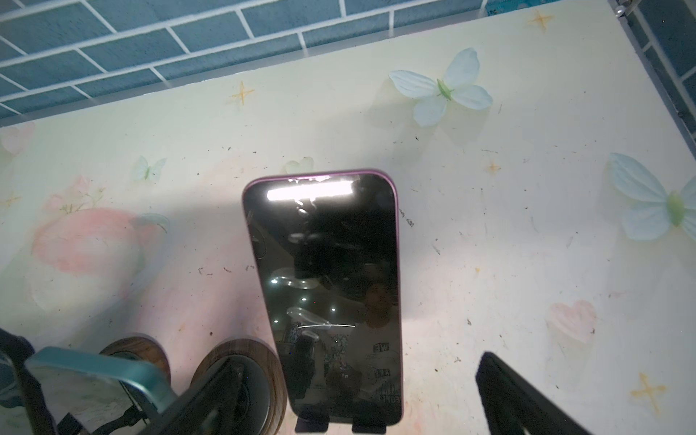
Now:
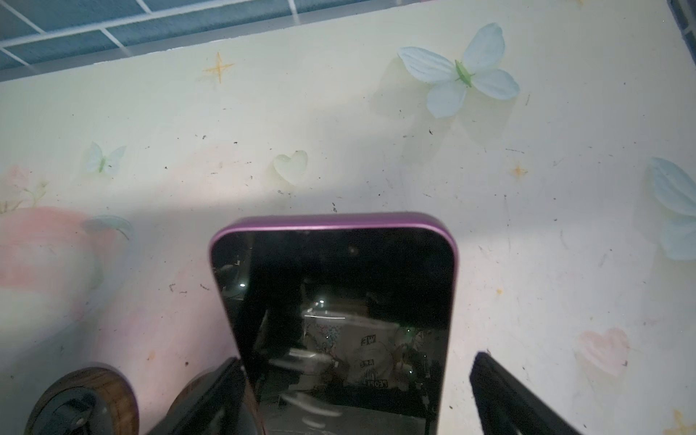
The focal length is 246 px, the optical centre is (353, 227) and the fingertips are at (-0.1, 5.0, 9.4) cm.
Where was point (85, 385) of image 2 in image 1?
[129, 350]
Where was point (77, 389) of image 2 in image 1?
[122, 352]
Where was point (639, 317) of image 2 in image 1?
[604, 290]
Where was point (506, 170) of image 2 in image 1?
[482, 167]
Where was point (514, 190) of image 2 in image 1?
[490, 183]
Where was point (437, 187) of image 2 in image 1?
[423, 183]
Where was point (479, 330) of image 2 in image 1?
[460, 303]
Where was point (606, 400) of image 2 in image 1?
[576, 364]
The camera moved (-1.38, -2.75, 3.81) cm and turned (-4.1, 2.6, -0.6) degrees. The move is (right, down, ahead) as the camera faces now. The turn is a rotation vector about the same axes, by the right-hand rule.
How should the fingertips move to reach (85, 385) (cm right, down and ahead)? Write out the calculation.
Same point in image 1: (129, 350)
Lens distortion: small
Without the rotation = (129, 350) rotated by (4.1, -2.6, 0.6) degrees = (114, 331)
Shift in y = 331 - 385 = -54 px
Pixels from centre = 331 - 227 = 104 px
Depth = (focal length * move down - pixels from centre * move ahead) / shift = (246 * (-2.75) - 104 * 3.81) / (-54) = (-676.5 - 396.24) / (-54) = -1072.74 / (-54) = 19.9 cm
Right of the camera ≈ -21.9 cm
Down from the camera ≈ 12.1 cm
From the fingertips = (right, down, depth) - fingertips = (-21.9, 12.1, 19.9) - (-0.1, 5.0, 9.4) = (-21.8, 7.1, 10.5) cm
Would the fingertips close on that exact spot? no
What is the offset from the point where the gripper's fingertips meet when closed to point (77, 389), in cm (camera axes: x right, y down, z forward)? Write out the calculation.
Same point in image 1: (122, 352)
Lens distortion: small
Without the rotation = (122, 352) rotated by (4.1, -2.6, 0.6) degrees = (107, 333)
Shift in y = 333 - 389 = -56 px
Pixels from centre = 333 - 227 = 106 px
Depth = (focal length * move down - pixels from centre * move ahead) / shift = (246 * (-2.75) - 106 * 3.81) / (-56) = (-676.5 - 403.86) / (-56) = -1080.36 / (-56) = 19.3 cm
Right of the camera ≈ -21.9 cm
Down from the camera ≈ 11.9 cm
From the fingertips = (right, down, depth) - fingertips = (-21.9, 11.9, 19.3) - (-0.1, 5.0, 9.4) = (-21.8, 6.9, 9.9) cm
Would the fingertips close on that exact spot? no
